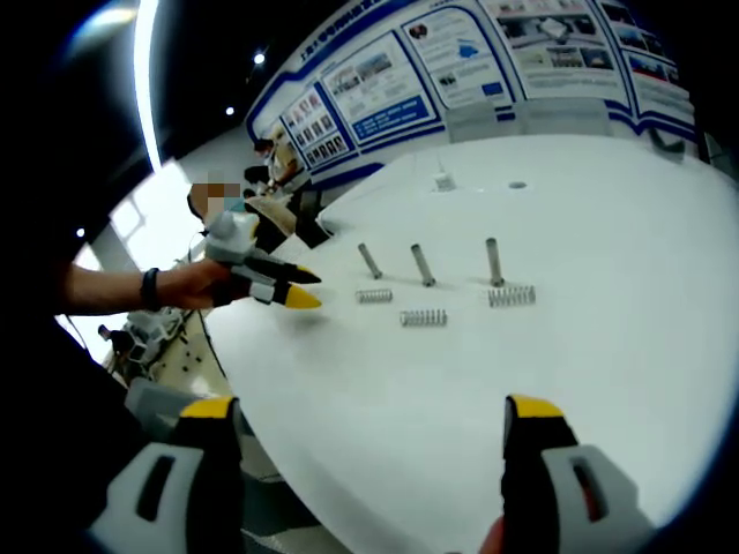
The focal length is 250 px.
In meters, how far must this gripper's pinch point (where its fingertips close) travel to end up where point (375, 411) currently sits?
0.094

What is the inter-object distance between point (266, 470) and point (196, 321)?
302.8 centimetres

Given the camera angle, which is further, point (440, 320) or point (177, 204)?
point (177, 204)

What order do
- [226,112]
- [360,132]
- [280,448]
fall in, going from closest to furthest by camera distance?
[280,448], [360,132], [226,112]

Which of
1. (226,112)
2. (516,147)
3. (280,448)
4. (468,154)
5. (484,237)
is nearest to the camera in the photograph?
(280,448)

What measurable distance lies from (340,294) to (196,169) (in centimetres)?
449.3

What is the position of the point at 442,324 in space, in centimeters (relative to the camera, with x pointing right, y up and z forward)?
(7.3, -4.1, 24.7)

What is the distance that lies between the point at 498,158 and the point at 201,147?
4653 millimetres

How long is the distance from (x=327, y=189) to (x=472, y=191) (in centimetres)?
348.3

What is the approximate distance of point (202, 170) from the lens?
121.79 inches

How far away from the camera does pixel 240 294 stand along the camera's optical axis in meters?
0.314

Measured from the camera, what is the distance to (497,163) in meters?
0.542

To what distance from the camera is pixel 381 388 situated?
0.719 feet

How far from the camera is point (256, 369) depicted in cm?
32.2

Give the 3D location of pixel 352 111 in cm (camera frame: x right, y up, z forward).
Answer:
(-23.6, 197.9, 222.9)

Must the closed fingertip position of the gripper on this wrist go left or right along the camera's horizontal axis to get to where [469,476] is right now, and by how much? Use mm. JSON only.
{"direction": "right", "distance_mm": 65}

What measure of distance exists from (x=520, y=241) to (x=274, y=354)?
389 mm

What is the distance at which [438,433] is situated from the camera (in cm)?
16.2

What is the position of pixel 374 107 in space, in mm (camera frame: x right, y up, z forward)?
(12, 1881, 2064)

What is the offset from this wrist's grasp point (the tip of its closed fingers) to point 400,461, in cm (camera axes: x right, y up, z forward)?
(1.7, -7.8, 3.0)

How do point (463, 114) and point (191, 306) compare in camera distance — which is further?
point (463, 114)

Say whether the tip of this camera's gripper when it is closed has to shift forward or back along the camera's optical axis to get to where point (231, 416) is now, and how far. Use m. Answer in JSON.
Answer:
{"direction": "back", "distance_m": 0.045}

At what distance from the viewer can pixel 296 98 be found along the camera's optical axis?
242.0cm

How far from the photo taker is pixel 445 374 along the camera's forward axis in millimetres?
201

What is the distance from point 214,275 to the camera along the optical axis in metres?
0.270

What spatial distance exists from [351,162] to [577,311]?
3.186 m

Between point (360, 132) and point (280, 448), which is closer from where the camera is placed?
point (280, 448)
